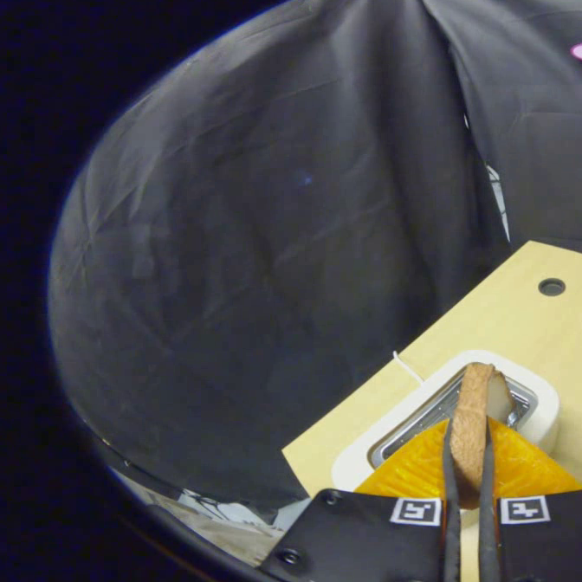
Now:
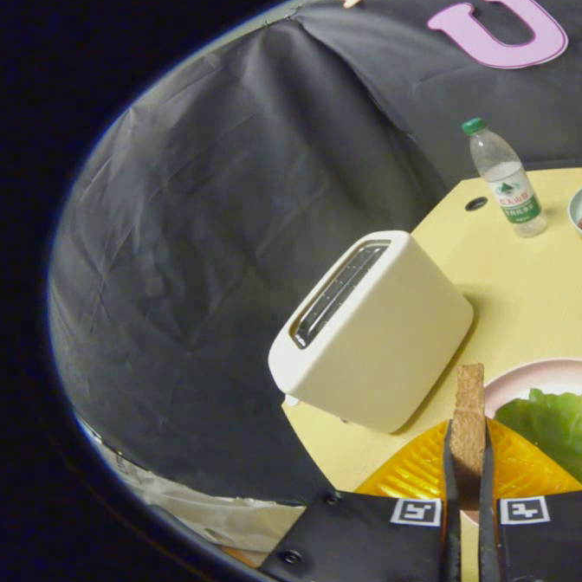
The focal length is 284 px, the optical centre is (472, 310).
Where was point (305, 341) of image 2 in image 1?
hidden
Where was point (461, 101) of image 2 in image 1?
[567, 151]
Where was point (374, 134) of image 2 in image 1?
[454, 155]
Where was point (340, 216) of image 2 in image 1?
[387, 245]
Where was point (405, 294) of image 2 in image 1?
hidden
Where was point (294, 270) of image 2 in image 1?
[316, 294]
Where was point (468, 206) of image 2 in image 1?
[541, 286]
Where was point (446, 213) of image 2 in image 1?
[512, 285]
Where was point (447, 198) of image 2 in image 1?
[511, 262]
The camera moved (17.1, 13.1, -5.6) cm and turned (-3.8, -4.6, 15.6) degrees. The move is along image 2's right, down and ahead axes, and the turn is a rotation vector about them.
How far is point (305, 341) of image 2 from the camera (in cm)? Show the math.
In image 1: hidden, so can't triangulate
Depth by eye ≈ 23.1 cm
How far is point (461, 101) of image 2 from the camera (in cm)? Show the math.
In image 1: (567, 151)
Lens distortion: too large to triangulate
Depth by eye ≈ 53.9 cm
